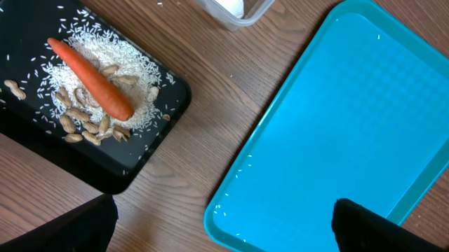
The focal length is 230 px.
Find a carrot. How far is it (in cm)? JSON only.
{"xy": [113, 101], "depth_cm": 27.8}
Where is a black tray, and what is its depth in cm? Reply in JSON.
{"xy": [106, 165], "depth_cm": 32.8}
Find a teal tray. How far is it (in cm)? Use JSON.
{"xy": [348, 142], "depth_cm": 35.3}
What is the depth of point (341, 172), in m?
0.362
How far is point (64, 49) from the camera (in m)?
0.278
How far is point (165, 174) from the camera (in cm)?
34.3
